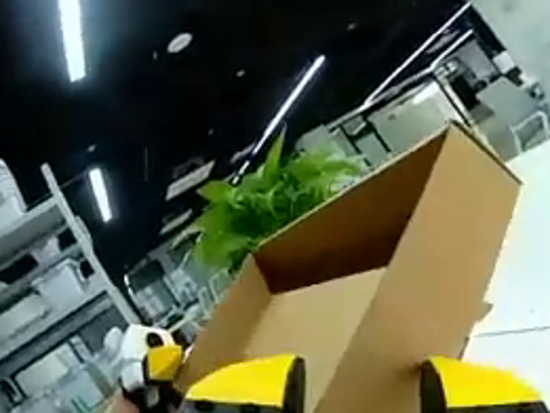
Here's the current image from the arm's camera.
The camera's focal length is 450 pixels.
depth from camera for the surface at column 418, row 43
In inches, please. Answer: 188.1
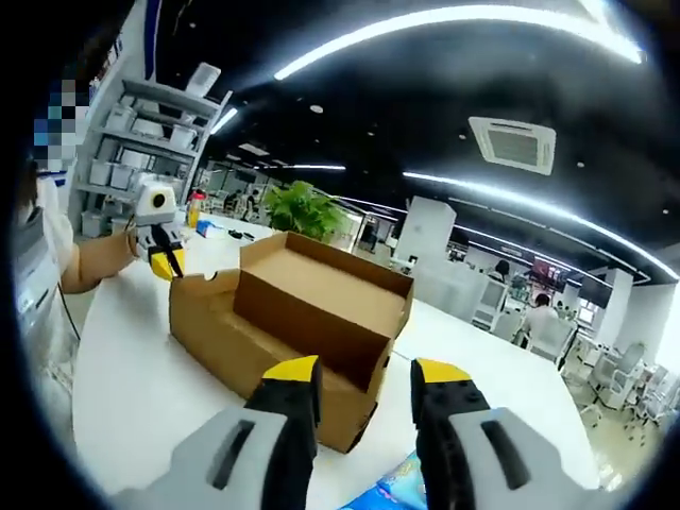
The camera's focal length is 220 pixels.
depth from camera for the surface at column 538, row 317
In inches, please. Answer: 68.6
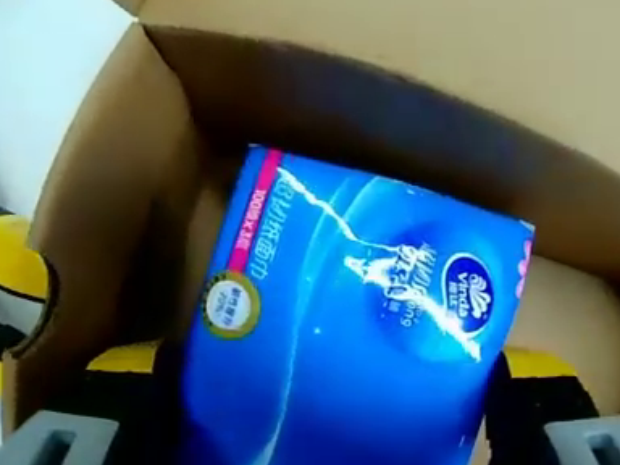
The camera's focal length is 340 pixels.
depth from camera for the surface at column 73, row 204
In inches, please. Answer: 2.6
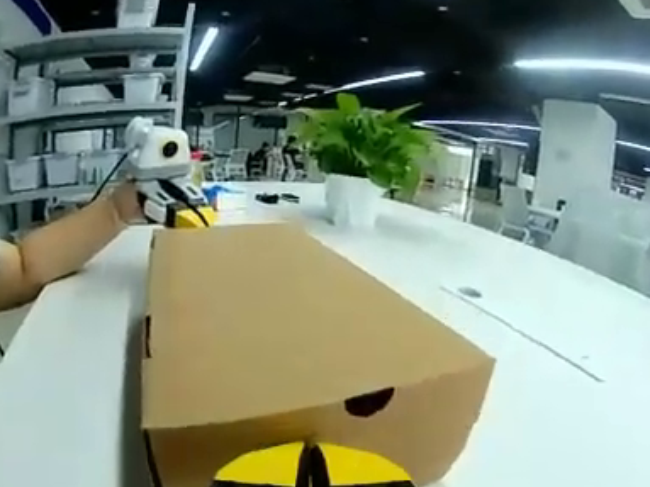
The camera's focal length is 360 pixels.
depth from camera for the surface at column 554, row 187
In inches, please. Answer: 171.0
